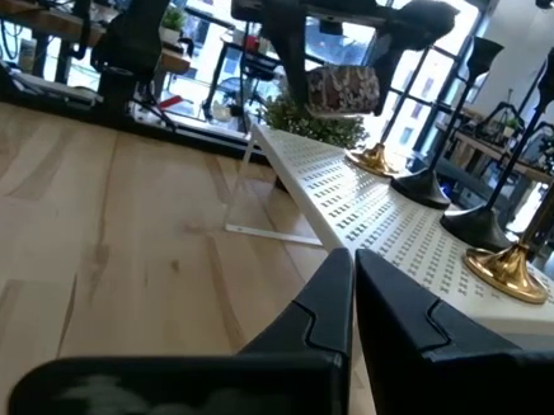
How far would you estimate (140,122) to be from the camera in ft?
2.255

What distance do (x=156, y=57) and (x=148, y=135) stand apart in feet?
0.404

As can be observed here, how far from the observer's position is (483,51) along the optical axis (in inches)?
14.54

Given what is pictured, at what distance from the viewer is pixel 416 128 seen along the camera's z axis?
3862 mm

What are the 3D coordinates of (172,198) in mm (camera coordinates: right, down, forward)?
(-130, -11, 539)

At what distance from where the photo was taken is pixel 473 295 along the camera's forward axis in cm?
25.7

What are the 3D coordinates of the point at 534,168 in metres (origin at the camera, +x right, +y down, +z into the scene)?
(1.303, -0.200, 1.970)

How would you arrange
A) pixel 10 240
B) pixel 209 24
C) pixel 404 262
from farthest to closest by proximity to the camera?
1. pixel 209 24
2. pixel 10 240
3. pixel 404 262

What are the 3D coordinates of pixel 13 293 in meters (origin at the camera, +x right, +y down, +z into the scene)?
(-0.189, 0.063, 0.321)

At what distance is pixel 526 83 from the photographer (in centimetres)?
349.8

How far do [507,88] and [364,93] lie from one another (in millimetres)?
3944

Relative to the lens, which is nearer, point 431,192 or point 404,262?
point 404,262

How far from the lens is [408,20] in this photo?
32.5cm

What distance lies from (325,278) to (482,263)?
0.257 meters

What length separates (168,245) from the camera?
44.2 centimetres

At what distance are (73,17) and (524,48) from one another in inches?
139.82

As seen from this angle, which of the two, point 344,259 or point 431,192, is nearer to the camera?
point 344,259

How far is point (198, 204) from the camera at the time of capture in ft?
1.803

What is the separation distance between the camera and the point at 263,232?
21.18 inches

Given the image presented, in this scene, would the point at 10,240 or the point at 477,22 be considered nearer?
the point at 10,240

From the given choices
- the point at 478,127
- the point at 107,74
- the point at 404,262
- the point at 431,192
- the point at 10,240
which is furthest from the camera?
the point at 478,127

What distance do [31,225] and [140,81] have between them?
359 mm

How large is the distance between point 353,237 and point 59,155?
0.424 meters
